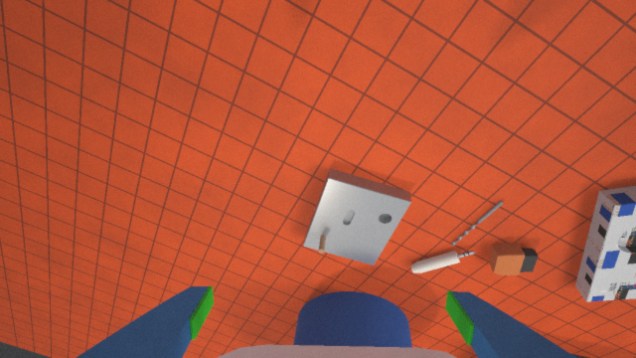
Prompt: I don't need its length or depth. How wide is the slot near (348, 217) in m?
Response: 0.006 meters

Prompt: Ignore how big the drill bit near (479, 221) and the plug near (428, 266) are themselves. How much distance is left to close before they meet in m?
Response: 0.006 meters

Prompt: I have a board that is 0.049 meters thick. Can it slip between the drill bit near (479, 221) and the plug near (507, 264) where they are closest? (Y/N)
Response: N

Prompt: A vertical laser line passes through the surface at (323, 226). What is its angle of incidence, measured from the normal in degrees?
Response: 0 deg

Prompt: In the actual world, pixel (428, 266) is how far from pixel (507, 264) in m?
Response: 0.062 meters

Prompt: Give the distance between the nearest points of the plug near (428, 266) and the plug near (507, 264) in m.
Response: 0.015 meters

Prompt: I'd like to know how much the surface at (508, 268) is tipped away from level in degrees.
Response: 1 deg

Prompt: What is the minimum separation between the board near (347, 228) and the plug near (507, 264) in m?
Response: 0.089 meters

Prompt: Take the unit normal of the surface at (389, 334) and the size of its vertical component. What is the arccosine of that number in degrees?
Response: 90 deg

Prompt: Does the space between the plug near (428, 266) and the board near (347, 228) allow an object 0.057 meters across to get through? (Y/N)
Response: N

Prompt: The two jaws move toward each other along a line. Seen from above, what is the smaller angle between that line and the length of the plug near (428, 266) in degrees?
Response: 32 deg

